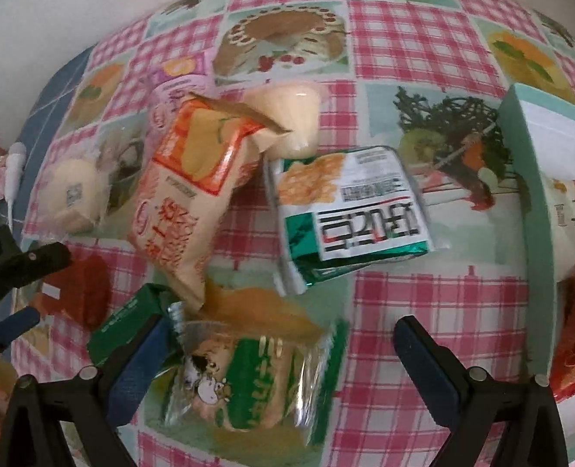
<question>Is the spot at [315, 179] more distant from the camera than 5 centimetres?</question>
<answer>Yes</answer>
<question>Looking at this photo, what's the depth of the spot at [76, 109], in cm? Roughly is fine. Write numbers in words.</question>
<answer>Twenty-four centimetres</answer>
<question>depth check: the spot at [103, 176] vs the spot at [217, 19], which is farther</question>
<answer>The spot at [217, 19]</answer>
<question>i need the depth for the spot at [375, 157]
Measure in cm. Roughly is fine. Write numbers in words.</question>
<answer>Eleven centimetres</answer>
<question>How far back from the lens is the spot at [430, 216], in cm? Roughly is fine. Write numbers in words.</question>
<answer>Twelve centimetres</answer>
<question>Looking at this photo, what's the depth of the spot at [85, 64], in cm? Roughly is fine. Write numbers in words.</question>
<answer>Twenty-eight centimetres</answer>
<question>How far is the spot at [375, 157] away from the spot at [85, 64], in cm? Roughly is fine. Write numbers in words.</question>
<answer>Forty-seven centimetres</answer>
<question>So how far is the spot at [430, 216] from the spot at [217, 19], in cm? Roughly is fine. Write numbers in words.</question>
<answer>Twenty-six centimetres</answer>
